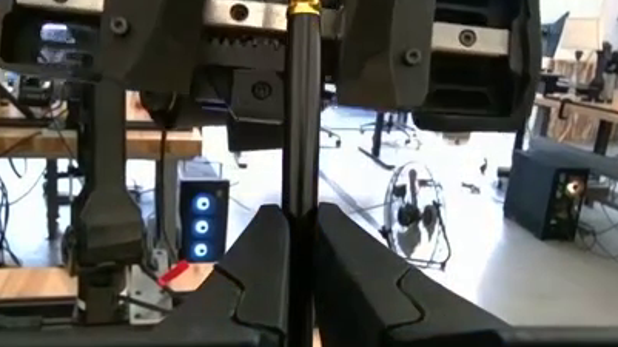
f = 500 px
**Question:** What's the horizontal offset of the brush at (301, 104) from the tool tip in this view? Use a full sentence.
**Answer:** I need to move sideways to line up with the brush at (301, 104), and the move is 0.2cm left.

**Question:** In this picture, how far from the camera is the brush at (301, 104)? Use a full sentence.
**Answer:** The distance between the lens and the brush at (301, 104) is 10.4cm.

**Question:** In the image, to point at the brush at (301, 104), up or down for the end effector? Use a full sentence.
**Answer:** For pointing at the brush at (301, 104), the required shift in the wrist image is up.

